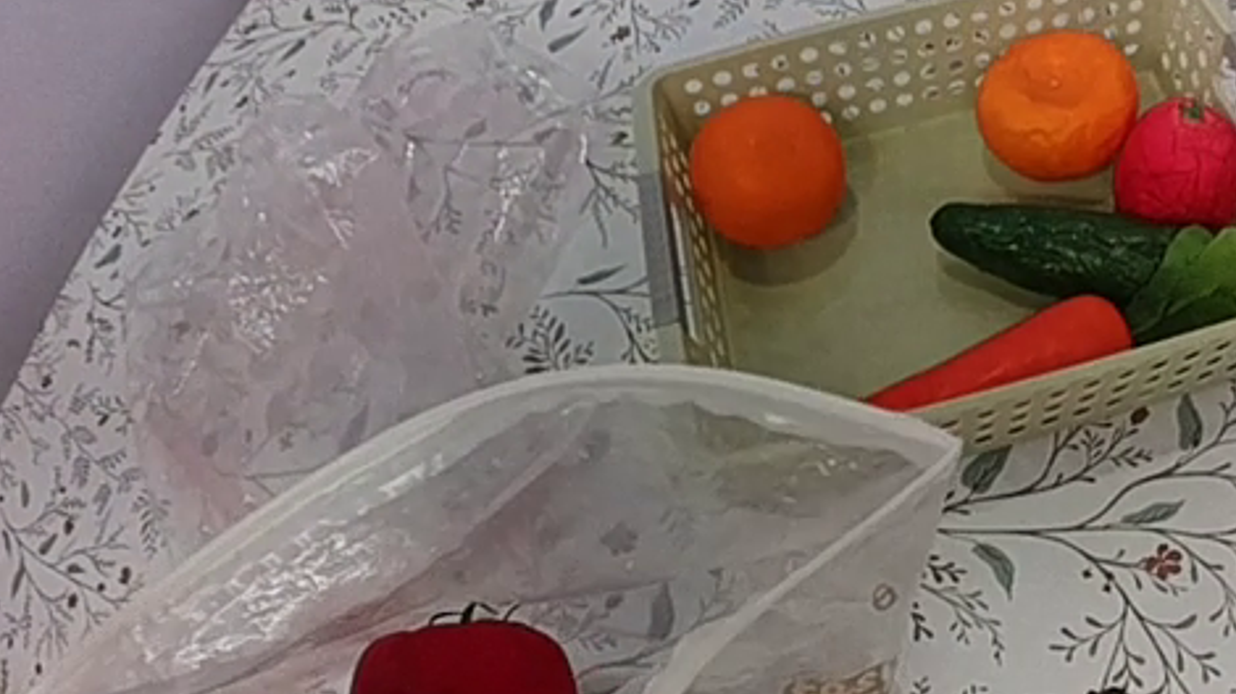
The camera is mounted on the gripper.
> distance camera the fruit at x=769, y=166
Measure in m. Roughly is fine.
About 0.41 meters.
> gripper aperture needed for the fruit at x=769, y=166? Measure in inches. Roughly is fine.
About 3 inches.
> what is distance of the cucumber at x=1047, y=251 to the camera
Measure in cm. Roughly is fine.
About 39 centimeters.
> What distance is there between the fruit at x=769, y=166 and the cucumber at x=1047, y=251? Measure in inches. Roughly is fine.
About 5 inches.
